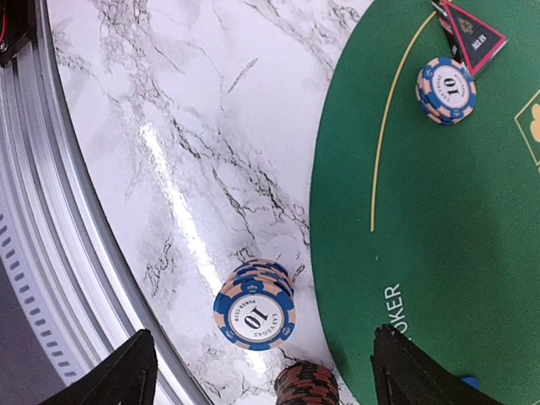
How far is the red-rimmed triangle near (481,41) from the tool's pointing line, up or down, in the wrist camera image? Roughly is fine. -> 12cm up
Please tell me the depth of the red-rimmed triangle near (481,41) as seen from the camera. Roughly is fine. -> 14cm
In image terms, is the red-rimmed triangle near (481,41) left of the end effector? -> Nope
